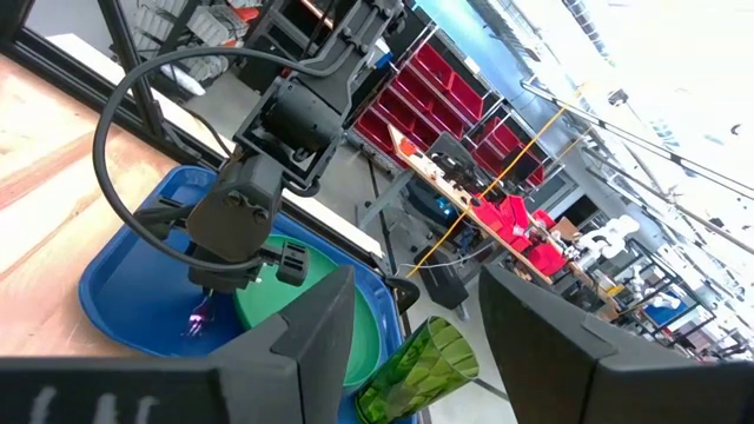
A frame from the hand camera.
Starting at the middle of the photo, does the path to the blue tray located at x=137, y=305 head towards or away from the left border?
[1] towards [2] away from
1

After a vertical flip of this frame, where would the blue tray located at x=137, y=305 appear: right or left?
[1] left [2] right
1

